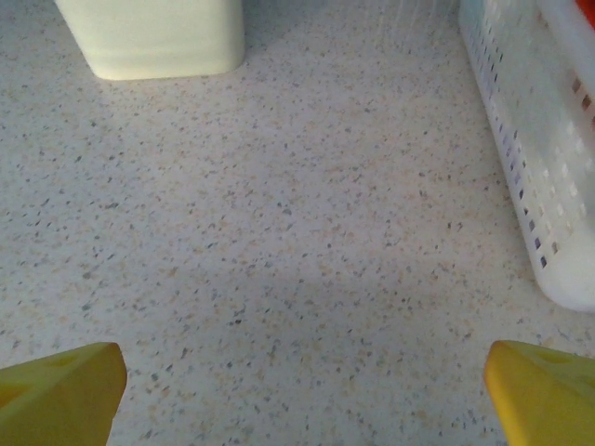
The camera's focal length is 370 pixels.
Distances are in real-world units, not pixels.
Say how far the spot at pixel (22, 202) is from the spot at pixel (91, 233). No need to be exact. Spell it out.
fifty millimetres
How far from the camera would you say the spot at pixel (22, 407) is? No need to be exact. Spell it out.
sixty-three millimetres
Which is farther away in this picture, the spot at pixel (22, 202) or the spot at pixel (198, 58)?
the spot at pixel (198, 58)
